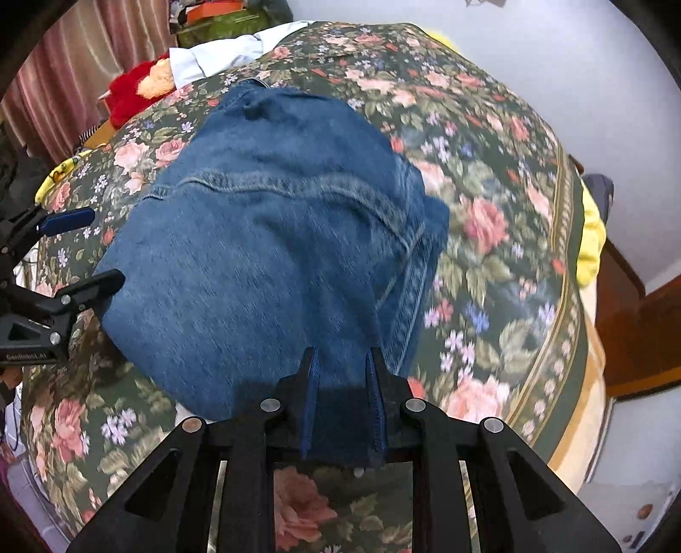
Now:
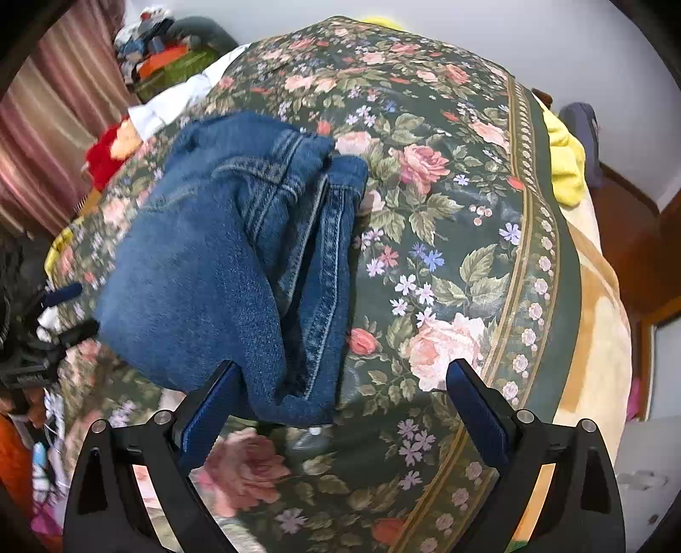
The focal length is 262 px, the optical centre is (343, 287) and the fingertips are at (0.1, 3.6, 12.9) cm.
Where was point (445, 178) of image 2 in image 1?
[505, 244]
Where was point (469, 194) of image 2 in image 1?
[522, 267]
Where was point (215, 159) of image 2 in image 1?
[307, 156]
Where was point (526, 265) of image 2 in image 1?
[552, 346]
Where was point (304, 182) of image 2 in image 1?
[414, 234]
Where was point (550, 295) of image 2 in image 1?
[563, 375]
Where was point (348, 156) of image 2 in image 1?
[436, 200]
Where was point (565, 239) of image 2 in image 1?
[582, 326]
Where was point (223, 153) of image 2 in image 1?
[321, 154]
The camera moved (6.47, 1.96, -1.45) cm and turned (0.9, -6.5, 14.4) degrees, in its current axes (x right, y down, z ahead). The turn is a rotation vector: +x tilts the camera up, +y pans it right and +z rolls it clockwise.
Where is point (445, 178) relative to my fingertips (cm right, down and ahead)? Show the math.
In image 1: (505, 244)
Lens distortion: too large to triangulate
Depth ≈ 19.7 cm
Right of the camera ≈ 8.7 cm
Down from the camera ≈ -9.2 cm
Offset = (right, down, depth) − fingertips = (8.7, -9.2, 19.7) − (0.1, 3.6, 12.9) = (8.6, -12.8, 6.8) cm
Between the fingers? no
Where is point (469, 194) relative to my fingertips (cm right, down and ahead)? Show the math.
In image 1: (522, 267)
Lens distortion: too large to triangulate
Depth ≈ 18.5 cm
Right of the camera ≈ 10.3 cm
Down from the camera ≈ -7.6 cm
Offset = (right, down, depth) − fingertips = (10.3, -7.6, 18.5) − (0.1, 3.6, 12.9) = (10.2, -11.2, 5.6) cm
Between the fingers? no
